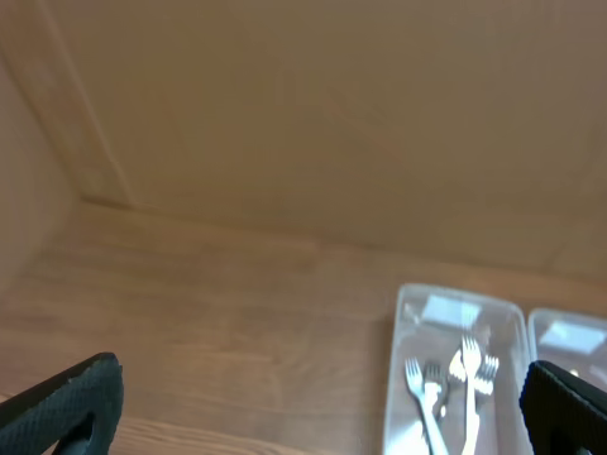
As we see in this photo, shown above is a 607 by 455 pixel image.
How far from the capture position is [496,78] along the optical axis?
1.619 ft

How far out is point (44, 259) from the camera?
2.495 ft

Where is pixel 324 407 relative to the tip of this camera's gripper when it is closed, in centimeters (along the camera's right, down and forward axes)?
(2.7, 22.9, 50.0)

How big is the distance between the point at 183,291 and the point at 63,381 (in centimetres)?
66.9

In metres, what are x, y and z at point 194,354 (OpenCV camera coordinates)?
(-0.170, 0.198, 0.648)

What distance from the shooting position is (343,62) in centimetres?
51.8

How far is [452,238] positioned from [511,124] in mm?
254

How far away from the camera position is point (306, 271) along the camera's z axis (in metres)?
0.755

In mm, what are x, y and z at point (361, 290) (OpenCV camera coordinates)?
(103, 112, 730)

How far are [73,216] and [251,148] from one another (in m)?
0.419

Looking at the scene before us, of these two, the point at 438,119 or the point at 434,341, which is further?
the point at 434,341

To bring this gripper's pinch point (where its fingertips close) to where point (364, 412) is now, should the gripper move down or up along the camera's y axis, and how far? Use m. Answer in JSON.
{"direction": "down", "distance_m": 0.236}

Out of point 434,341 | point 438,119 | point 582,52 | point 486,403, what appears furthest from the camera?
point 434,341

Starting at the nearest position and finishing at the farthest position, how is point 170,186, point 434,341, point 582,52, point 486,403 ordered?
point 582,52
point 486,403
point 434,341
point 170,186

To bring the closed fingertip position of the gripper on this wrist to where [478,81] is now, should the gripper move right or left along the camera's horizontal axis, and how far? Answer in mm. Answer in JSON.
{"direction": "right", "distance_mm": 215}

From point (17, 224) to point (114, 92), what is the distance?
294mm

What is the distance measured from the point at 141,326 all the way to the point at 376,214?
435 millimetres

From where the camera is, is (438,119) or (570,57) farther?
(438,119)

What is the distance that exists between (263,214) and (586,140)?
52.8 cm

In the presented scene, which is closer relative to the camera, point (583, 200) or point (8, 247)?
point (583, 200)

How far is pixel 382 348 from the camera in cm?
65.7

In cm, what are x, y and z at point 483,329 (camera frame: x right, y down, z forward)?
(29.1, 16.4, 64.5)

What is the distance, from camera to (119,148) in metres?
0.716

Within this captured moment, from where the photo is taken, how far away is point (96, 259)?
0.762m

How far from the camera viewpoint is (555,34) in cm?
44.1

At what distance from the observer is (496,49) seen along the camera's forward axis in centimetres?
46.7

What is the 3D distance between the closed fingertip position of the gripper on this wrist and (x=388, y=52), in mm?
482
